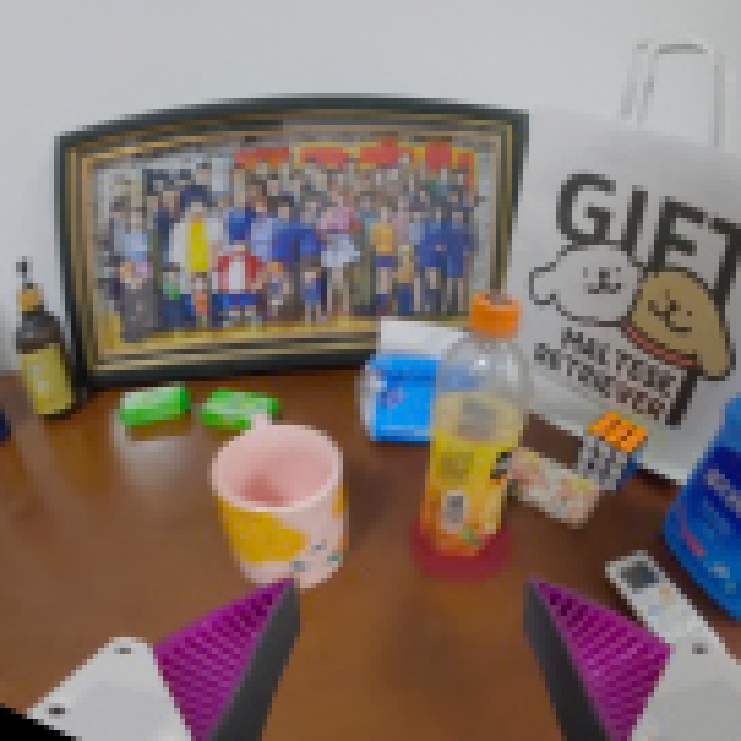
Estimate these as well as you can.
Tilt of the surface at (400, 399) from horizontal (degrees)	60
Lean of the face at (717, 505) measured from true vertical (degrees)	4
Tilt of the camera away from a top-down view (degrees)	61
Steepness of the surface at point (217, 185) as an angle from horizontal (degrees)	79
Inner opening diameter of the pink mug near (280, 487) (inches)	3.4
